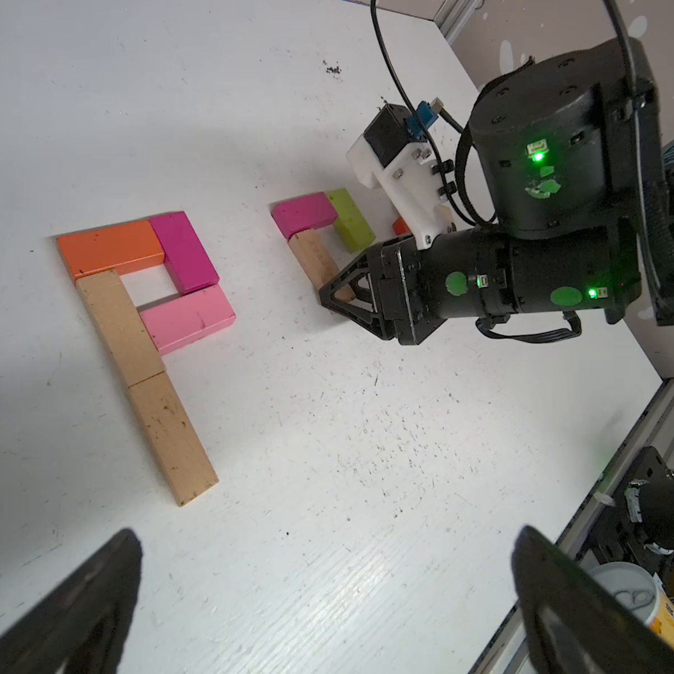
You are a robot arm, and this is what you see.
Input: Where does the light pink block at 197,314 sit, left or right, with respect to the gripper?
Output: left
Input: In which direction and by how much should the end effector translate sideways to align with the orange block at 122,249 (centimeters)?
Output: left by 14.0
Input: Check whether the wood block at 182,459 lies right of the TCP. Yes or no?
Output: no
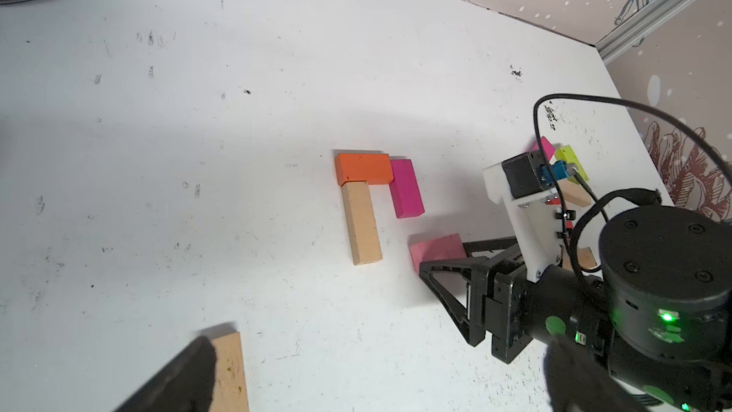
Input: Where does the wood block at 358,206 sit, left or right, with respect to the gripper?
Output: left
Input: In which direction and by how much should the end effector translate sideways to align with the orange block at 368,169 (centimeters)?
Output: left by 1.0
Input: Check whether the pink block at 404,189 lies right of the TCP. Yes or no?
Output: yes
